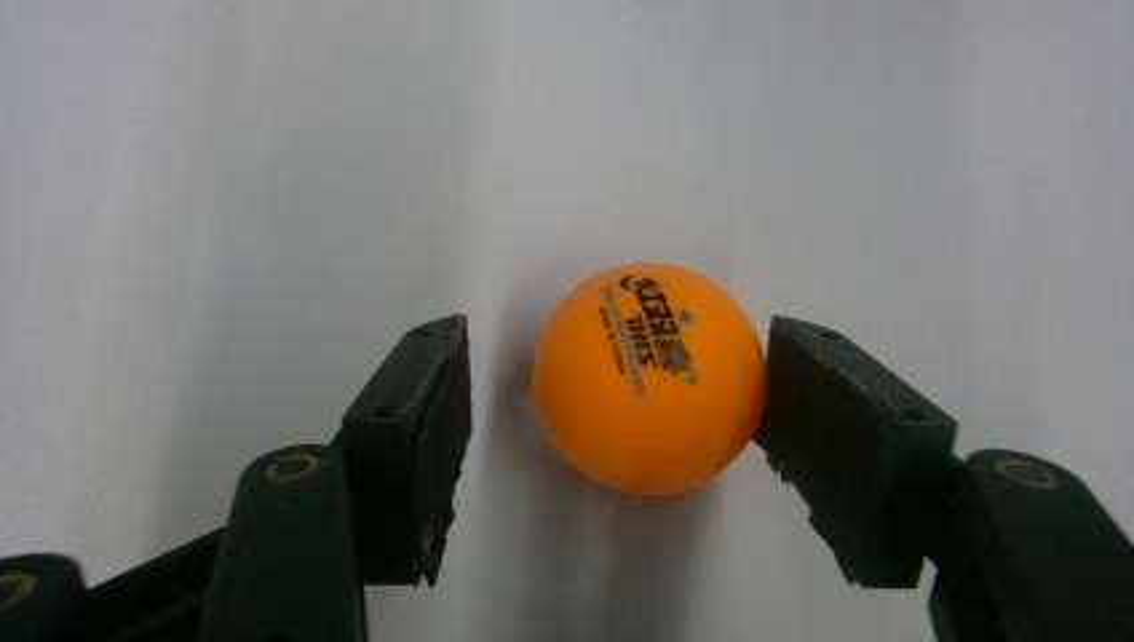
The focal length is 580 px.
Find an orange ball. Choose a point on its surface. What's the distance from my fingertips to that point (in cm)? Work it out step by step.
Where the fingertips would meet: pixel (616, 359), depth ≈ 11.4 cm
Orange ball: pixel (648, 375), depth ≈ 8.5 cm
Forward = object depth - fingertip depth = 8.5 - 11.4 = -2.9 cm
Right of the fingertips ≈ 0.2 cm
Down from the fingertips ≈ 0.1 cm
Distance = √(forward² + right² + down²) = √((-2.9)² + 0.2² + 0.1²) = 2.9 cm
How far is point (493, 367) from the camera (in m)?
0.126
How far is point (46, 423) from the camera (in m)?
0.124
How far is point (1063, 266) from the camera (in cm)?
12.9
